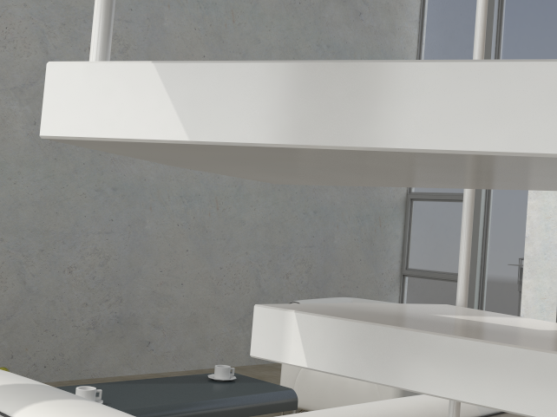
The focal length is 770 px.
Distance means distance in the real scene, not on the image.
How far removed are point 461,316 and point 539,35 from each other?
21.5 ft

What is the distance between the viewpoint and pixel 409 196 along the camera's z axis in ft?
25.4

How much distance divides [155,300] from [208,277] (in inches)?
20.0

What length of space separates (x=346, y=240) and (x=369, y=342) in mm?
6396

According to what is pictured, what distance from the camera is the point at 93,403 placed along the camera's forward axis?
5.17ft

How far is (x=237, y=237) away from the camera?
6229 millimetres

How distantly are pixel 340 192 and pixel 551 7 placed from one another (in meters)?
2.52

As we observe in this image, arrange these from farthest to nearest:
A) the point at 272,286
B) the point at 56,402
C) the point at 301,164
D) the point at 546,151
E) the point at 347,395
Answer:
the point at 272,286 > the point at 347,395 > the point at 56,402 > the point at 301,164 > the point at 546,151

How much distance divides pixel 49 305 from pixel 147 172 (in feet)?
3.83

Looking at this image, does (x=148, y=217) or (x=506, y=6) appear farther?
(x=506, y=6)

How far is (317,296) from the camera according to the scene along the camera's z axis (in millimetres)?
6895

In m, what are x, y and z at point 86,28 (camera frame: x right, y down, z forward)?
(-1.30, -1.22, 5.25)

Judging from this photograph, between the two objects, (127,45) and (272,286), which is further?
(272,286)

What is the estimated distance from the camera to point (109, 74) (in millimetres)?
575

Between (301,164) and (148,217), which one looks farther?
(148,217)

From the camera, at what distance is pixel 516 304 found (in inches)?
269

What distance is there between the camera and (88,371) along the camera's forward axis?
5.34 metres

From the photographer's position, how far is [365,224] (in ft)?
24.0

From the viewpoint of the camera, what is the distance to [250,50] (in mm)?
6263

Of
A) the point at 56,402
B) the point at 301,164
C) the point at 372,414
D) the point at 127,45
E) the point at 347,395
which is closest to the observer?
the point at 301,164

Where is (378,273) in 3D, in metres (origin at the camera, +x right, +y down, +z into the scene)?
(0.98, 0.63, 7.49)

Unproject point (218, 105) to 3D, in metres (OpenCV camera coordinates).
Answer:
(-0.04, -0.07, 0.54)

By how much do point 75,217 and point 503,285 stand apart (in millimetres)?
3866
